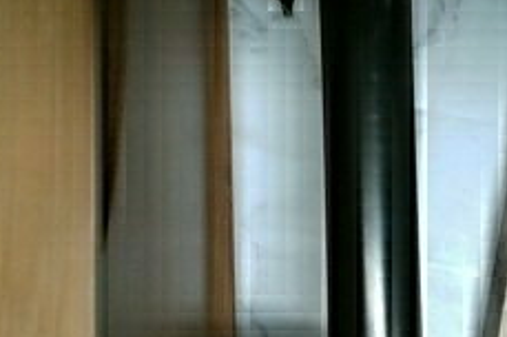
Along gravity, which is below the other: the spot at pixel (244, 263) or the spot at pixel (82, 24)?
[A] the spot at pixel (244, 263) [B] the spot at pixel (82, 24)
A
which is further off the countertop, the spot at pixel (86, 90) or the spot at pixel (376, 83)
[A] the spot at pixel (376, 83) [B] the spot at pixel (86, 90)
B
